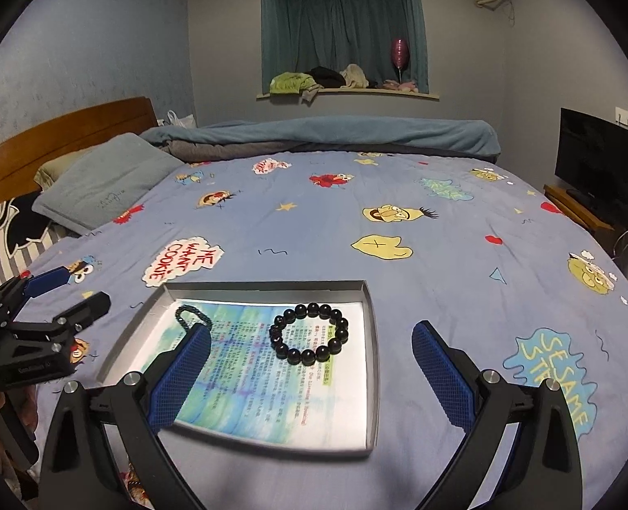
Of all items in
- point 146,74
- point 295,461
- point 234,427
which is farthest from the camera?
point 146,74

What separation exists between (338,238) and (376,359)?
0.885 ft

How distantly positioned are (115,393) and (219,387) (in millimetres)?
197

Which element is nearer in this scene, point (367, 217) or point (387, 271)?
point (387, 271)

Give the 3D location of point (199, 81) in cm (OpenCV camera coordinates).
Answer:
(-108.1, -166.5, 179.1)

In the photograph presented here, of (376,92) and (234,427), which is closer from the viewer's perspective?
(234,427)

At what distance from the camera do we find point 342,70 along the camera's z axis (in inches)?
81.72

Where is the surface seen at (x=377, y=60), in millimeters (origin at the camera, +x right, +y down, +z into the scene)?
(695, -2075, 2033)

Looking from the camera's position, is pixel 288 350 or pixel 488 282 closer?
pixel 288 350

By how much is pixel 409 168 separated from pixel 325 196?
375 mm

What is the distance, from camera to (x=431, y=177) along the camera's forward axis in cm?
69.3

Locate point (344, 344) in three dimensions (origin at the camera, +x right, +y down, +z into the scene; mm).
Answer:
(33, 95, 254)

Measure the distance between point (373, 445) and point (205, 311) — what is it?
0.882ft

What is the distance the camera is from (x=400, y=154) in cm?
98.6

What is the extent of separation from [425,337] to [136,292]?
17.24 inches

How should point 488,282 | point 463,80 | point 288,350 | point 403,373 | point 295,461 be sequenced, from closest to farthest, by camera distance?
point 295,461, point 403,373, point 288,350, point 488,282, point 463,80

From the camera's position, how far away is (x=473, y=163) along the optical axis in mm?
841

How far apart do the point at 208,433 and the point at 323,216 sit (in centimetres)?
44.6

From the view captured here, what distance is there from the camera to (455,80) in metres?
1.55

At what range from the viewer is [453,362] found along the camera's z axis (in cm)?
7.4

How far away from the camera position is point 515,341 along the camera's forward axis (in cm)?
21.1

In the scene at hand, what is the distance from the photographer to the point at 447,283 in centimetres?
31.3

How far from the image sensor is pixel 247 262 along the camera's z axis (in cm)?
40.5
